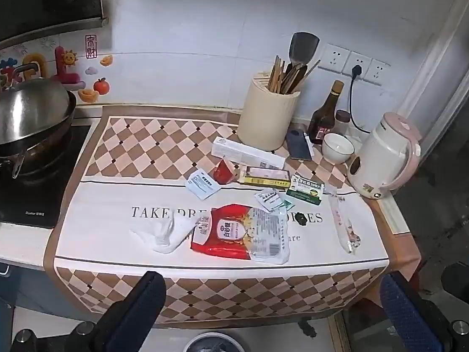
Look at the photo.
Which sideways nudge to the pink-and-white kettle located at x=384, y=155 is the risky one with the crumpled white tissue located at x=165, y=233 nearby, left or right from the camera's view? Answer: left
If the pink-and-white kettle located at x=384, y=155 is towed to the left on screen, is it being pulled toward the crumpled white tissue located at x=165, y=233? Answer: yes
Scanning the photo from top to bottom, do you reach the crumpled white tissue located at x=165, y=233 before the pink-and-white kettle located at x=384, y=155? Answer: no
